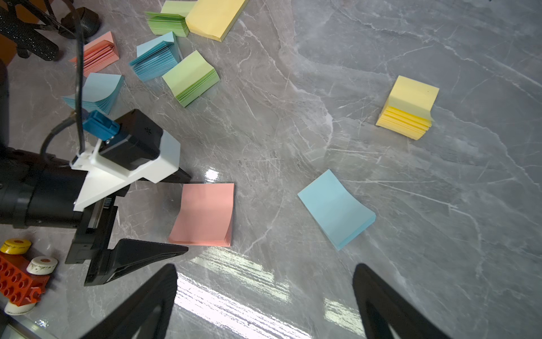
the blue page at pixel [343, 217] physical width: 5.1 centimetres
